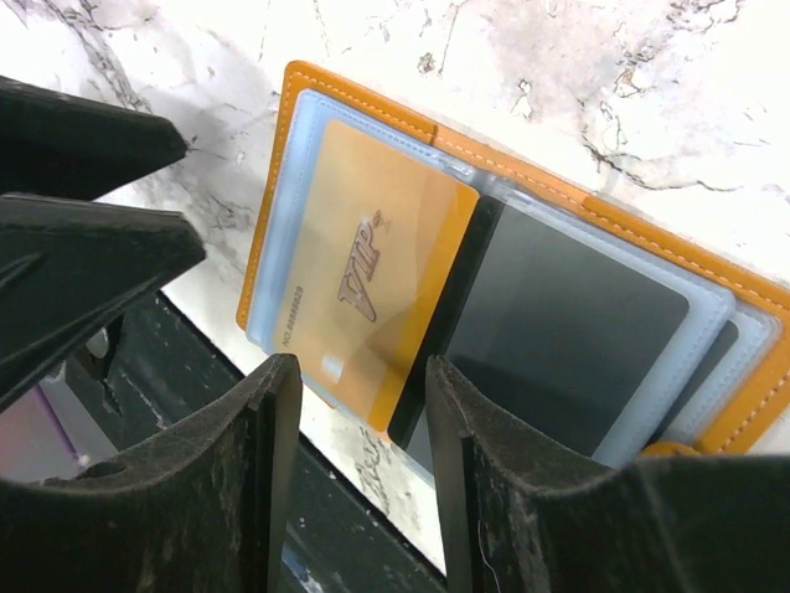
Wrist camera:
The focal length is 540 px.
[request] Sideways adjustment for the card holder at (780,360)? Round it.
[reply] right by 9 centimeters
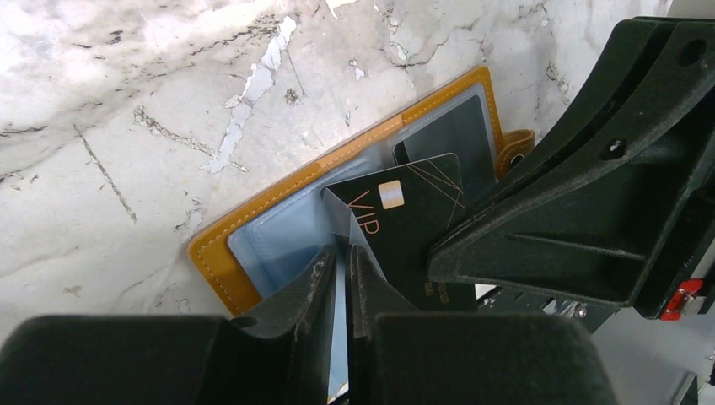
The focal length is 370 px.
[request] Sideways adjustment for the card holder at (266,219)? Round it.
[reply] left by 3 centimeters
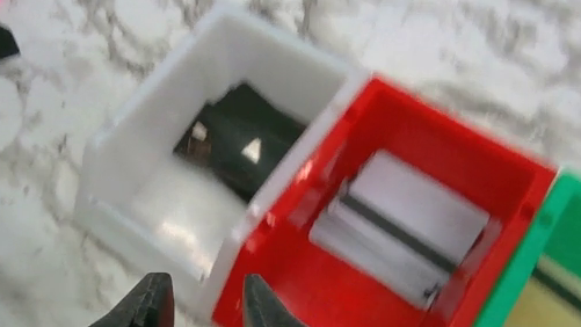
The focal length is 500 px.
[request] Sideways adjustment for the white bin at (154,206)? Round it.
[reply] left by 5 centimeters
